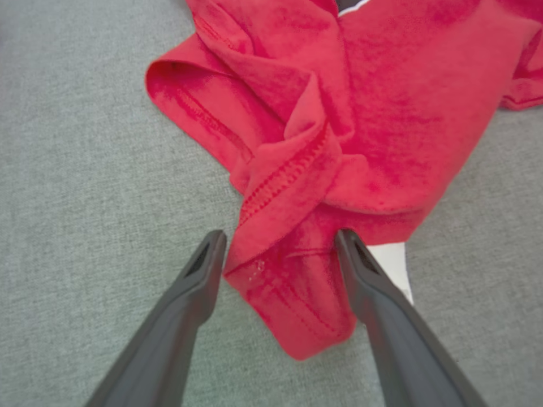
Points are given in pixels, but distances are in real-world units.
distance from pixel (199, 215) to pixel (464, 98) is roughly 0.120 metres
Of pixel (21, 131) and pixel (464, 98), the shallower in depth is pixel (464, 98).
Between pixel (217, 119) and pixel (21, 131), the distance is 0.100 metres.
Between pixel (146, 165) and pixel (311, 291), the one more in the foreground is pixel (311, 291).
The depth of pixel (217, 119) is 0.128 metres.
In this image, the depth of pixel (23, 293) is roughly 0.110 metres.
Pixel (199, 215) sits 0.118 metres from the camera.
